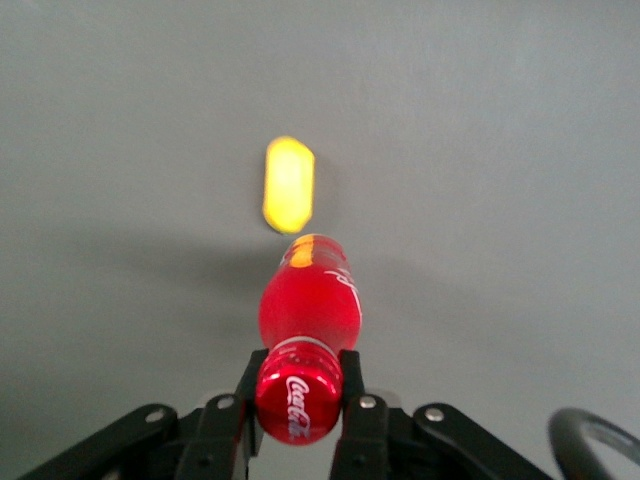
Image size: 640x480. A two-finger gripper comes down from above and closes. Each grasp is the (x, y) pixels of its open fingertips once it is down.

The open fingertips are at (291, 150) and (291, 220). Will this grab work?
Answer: No

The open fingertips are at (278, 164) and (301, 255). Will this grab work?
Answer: No

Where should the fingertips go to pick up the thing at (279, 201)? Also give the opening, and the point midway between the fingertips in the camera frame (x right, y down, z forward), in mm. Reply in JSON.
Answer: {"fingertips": [[256, 183], [325, 189]], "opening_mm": 62, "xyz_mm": [-30, -48, 343]}

